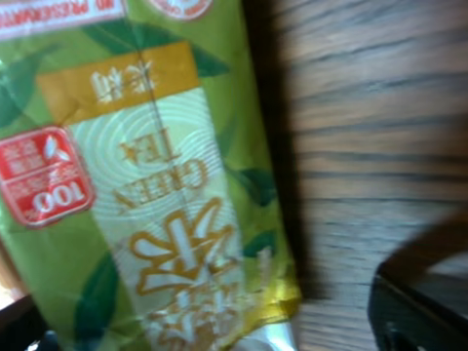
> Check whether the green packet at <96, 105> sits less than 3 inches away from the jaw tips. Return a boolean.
True
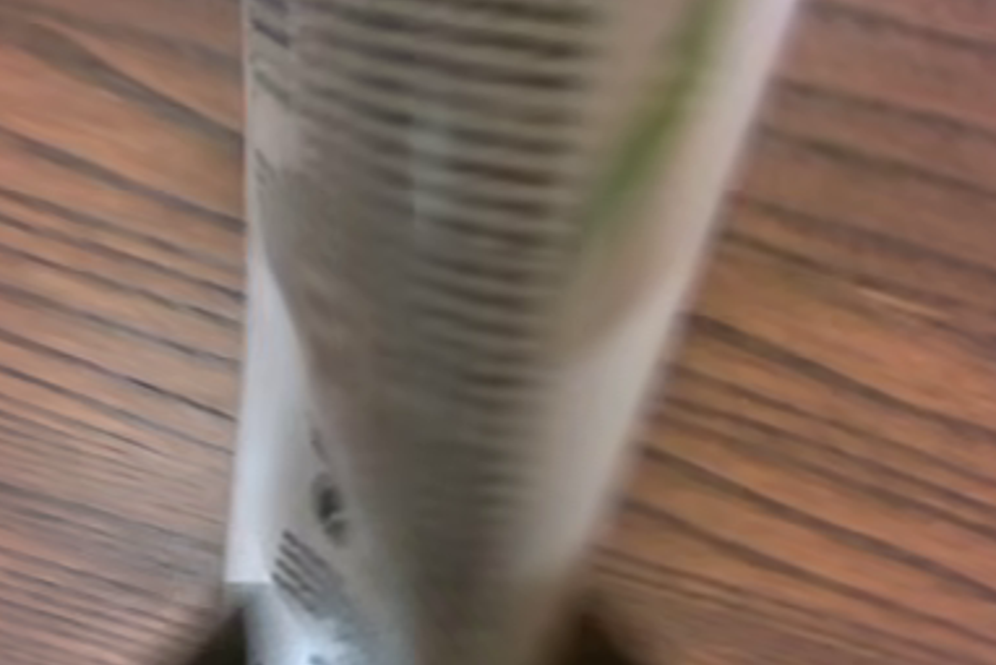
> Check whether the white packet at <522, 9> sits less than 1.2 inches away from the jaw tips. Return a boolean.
False
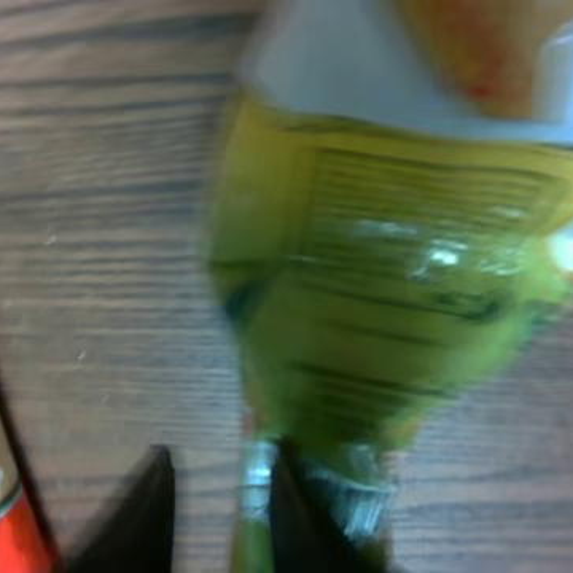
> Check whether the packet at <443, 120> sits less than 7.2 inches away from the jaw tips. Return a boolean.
True
